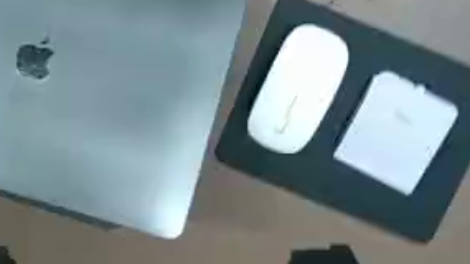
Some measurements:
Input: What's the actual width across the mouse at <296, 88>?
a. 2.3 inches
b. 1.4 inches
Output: a
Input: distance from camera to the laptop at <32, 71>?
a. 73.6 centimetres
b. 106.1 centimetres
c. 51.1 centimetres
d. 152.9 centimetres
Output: c
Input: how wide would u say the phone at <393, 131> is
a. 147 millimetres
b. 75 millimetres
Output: b
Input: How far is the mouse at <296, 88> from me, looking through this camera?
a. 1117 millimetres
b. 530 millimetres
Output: b
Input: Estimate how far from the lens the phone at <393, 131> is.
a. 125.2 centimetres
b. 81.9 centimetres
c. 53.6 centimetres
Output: c
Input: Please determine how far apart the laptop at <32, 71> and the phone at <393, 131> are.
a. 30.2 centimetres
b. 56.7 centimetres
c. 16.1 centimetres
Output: a
